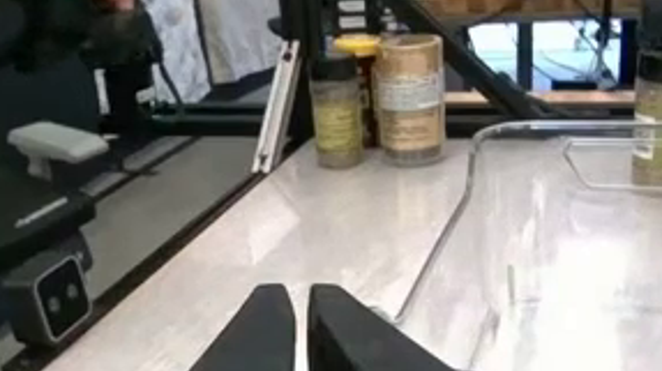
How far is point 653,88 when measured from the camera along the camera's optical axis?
59.8 cm

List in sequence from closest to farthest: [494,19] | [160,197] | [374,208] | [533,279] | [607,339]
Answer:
[607,339] → [533,279] → [374,208] → [160,197] → [494,19]

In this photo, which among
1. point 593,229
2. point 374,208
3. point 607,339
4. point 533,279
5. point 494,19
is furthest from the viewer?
point 494,19

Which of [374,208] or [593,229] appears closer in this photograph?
[593,229]

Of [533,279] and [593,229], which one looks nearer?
[533,279]

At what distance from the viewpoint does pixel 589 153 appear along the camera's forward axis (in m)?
0.698

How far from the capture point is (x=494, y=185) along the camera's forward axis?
64.8 centimetres

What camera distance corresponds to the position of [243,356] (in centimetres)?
8.0

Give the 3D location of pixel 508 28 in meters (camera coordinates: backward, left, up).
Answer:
(-1.098, -0.245, 0.220)

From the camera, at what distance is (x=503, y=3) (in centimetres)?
108.3

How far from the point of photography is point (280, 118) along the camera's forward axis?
2.509 feet

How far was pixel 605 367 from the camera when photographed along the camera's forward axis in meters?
0.396

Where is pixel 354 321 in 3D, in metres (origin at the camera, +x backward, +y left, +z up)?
(-0.092, -0.003, -0.016)

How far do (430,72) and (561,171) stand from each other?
14.1 centimetres

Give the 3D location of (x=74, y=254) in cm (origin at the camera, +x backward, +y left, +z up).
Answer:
(-46.6, 16.4, -4.4)

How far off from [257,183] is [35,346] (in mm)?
311

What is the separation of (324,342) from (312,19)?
71.6 centimetres

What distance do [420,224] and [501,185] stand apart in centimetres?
10.1

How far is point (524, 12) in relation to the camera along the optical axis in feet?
3.564

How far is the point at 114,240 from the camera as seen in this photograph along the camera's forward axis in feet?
2.010

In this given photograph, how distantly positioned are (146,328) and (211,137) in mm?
445

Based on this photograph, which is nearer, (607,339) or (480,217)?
(607,339)
